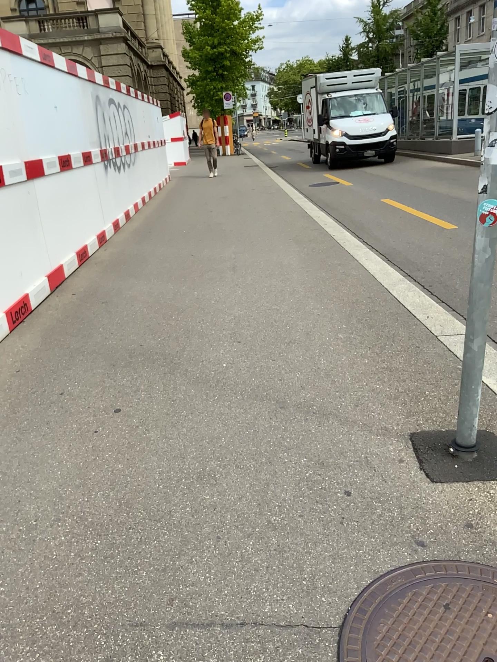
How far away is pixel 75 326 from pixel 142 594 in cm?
266

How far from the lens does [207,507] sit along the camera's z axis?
2.06m

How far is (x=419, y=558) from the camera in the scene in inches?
70.0

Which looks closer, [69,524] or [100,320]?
[69,524]

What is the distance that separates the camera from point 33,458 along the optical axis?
7.90 ft

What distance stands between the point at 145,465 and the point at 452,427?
1.38 m

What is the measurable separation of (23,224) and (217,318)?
184 cm

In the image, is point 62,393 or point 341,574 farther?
point 62,393

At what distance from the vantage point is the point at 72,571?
178 cm

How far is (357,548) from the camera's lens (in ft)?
6.01

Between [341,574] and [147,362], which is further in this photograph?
[147,362]

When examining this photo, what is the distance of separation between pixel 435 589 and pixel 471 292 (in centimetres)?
101

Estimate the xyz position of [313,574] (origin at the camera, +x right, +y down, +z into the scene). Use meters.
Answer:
(0.20, 0.77, 1.74)

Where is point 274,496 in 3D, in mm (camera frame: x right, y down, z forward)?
(94, 634, 2098)

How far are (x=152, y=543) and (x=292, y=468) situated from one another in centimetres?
65

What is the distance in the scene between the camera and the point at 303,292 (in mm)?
4574

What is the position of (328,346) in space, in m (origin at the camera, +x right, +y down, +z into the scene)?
(0.49, 0.11, 3.45)

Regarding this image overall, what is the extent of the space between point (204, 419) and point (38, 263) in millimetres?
2723

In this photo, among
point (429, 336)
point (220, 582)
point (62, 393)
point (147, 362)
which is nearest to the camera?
point (220, 582)

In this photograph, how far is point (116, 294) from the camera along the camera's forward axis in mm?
4711

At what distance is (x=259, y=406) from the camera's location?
276 cm

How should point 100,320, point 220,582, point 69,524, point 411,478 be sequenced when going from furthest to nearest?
point 100,320 > point 411,478 > point 69,524 > point 220,582

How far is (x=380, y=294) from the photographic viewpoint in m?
4.47
